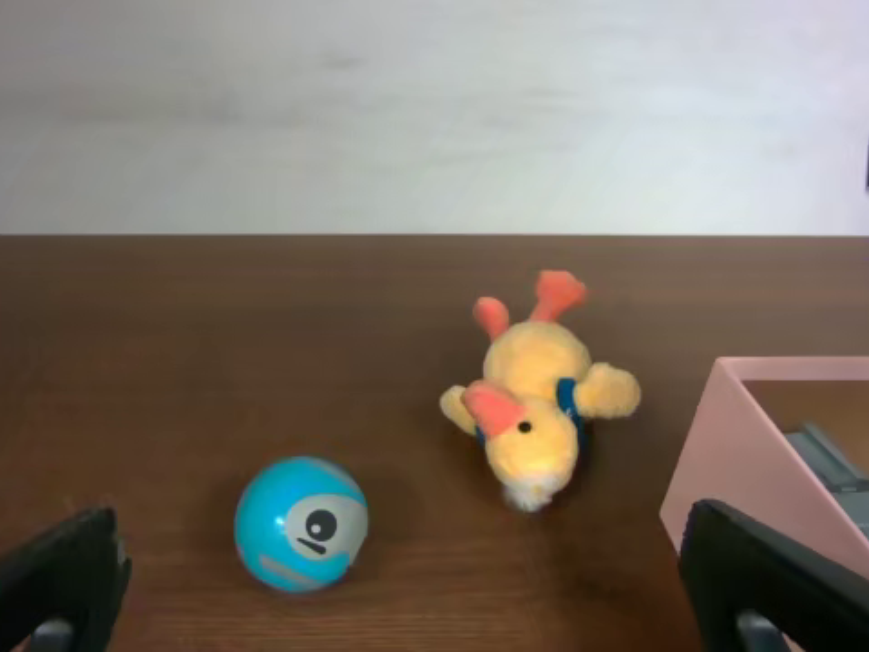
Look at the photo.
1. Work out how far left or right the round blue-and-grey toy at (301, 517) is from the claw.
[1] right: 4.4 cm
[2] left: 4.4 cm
2
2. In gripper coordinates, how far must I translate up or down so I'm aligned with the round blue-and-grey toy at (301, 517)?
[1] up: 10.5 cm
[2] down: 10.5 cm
2
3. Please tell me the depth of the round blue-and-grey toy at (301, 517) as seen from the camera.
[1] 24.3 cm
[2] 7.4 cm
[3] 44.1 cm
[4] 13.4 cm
1
